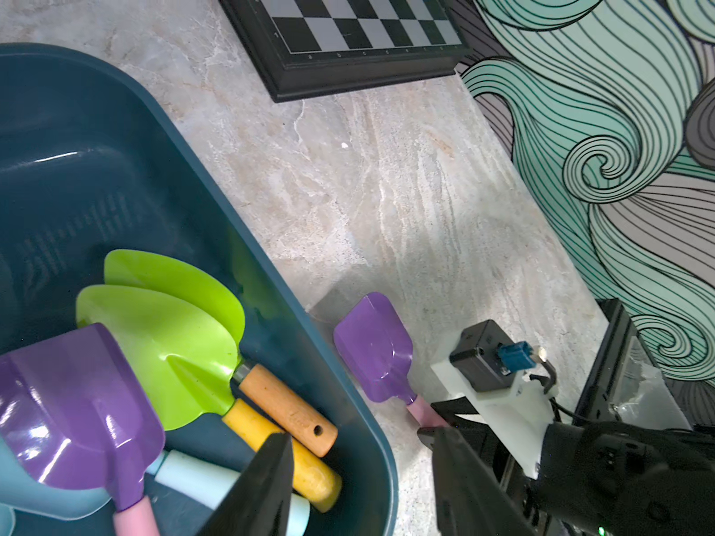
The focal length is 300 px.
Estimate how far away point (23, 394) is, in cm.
15.5
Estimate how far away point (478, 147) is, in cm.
49.2
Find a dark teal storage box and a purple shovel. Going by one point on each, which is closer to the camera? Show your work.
Dark teal storage box: pixel (73, 175), depth ≈ 21.5 cm
Purple shovel: pixel (374, 345), depth ≈ 26.4 cm
Compare the depths: 21.5 < 26.4
Closer to the camera: dark teal storage box
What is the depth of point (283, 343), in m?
0.23
